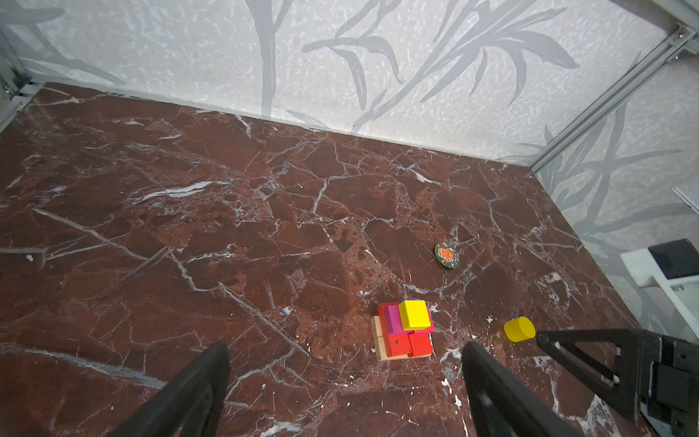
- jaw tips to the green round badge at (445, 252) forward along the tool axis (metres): 0.310
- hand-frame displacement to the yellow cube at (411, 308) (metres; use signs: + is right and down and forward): (0.081, 0.141, 0.161)
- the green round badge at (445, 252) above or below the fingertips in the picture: above
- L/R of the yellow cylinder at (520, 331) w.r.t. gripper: right
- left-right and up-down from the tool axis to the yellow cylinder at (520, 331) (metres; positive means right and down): (0.272, 0.231)
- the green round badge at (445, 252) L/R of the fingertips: right
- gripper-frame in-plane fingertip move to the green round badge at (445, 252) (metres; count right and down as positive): (0.182, 0.166)
